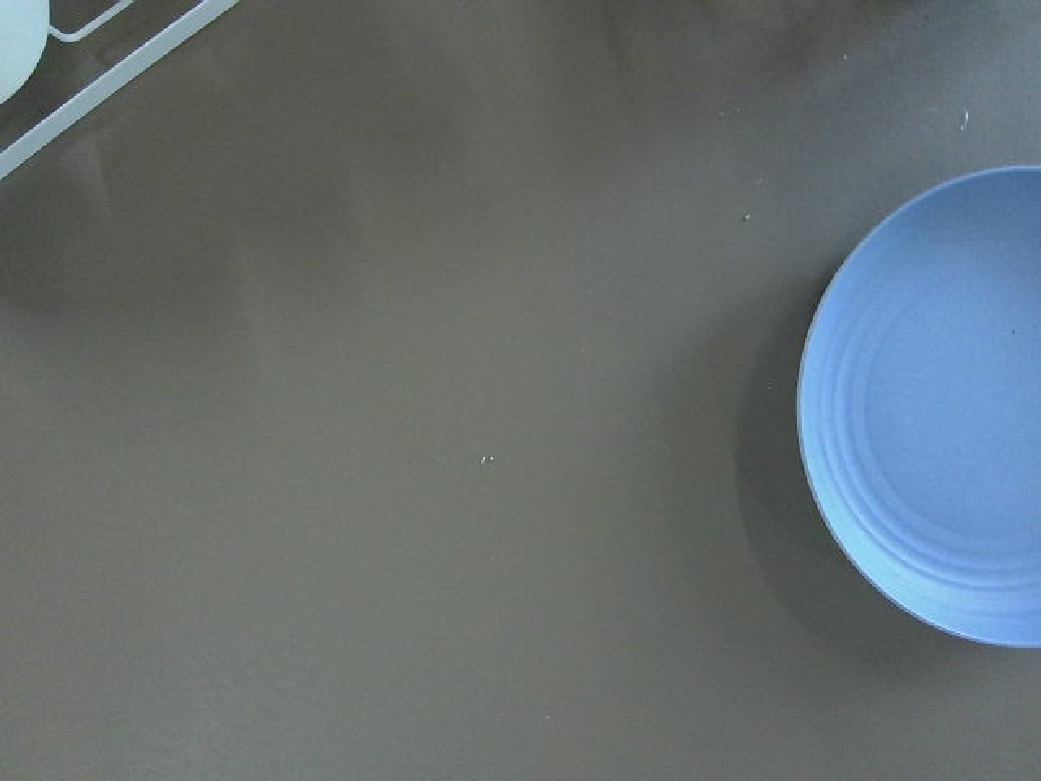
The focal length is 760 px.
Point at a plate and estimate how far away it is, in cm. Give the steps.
Location: (919, 375)
Endpoints: (919, 197), (919, 615)
Span in the image = 615 − 197 = 418 px
Real span ≈ 19.8 cm
Distance from the camera = focal length × real span / span in the image = 760 × 19.8 / 418 = 36.0 cm
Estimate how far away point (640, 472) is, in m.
0.372
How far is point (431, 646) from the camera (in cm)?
36.8
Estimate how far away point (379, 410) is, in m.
0.366
